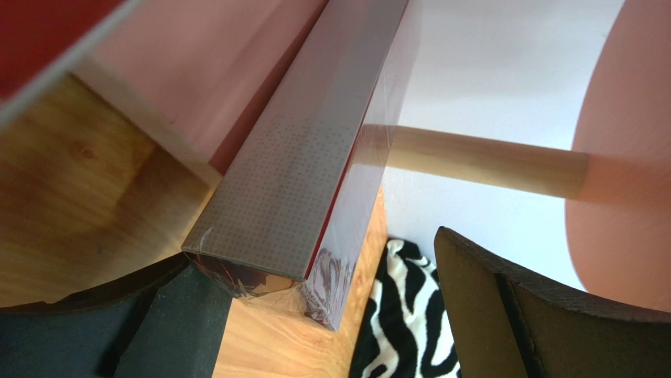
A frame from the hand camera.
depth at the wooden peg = 21cm
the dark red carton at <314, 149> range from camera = 11cm
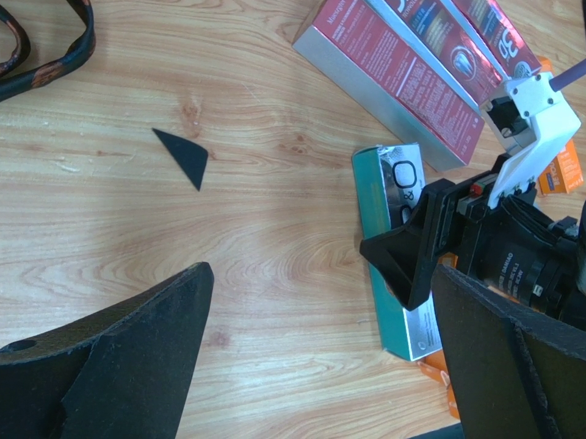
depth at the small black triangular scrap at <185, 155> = 30cm
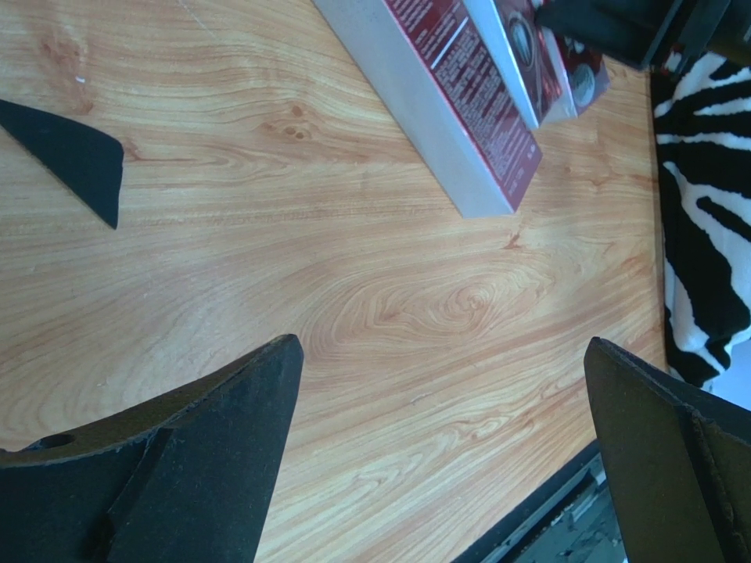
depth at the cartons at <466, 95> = 28cm
